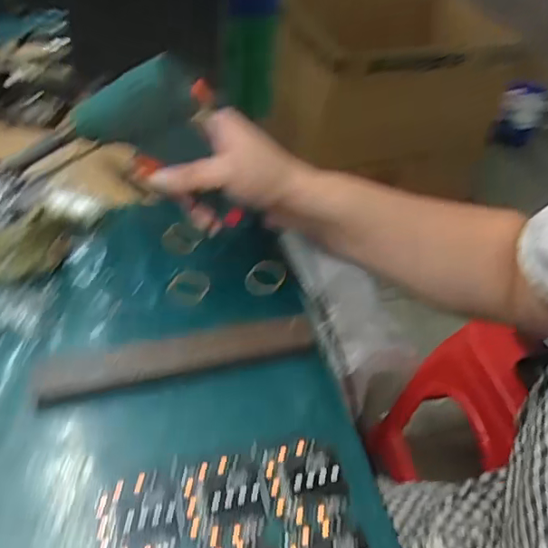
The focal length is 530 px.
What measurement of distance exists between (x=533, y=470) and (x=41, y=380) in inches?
12.38

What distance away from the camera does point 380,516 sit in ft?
1.104

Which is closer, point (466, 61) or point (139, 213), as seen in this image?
point (139, 213)

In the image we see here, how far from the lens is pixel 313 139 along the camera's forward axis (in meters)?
1.304

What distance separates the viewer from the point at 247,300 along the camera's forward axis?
0.458 m

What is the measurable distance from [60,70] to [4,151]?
0.119 meters

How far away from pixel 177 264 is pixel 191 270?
0.63 inches

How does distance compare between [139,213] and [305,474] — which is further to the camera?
[139,213]

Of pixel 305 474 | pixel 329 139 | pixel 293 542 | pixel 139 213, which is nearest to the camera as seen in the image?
pixel 293 542

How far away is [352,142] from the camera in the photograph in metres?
1.399

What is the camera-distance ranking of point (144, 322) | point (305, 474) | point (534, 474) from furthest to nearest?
point (144, 322), point (305, 474), point (534, 474)

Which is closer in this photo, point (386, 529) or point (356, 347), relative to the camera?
point (386, 529)

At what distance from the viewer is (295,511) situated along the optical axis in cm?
33.1

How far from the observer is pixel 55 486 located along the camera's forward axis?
0.333m

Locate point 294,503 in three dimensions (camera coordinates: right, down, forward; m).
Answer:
(0.013, 0.146, 0.335)

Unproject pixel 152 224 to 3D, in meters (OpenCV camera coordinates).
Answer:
(-0.116, -0.048, 0.503)

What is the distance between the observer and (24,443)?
349 millimetres

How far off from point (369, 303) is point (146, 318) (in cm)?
54.4

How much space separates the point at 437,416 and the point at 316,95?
2.462 ft

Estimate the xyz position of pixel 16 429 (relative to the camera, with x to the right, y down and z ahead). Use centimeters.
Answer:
(-17.4, 10.5, 35.3)

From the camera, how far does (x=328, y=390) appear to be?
40.3 centimetres

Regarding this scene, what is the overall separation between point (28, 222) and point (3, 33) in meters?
0.487

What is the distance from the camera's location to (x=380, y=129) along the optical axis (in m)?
1.424
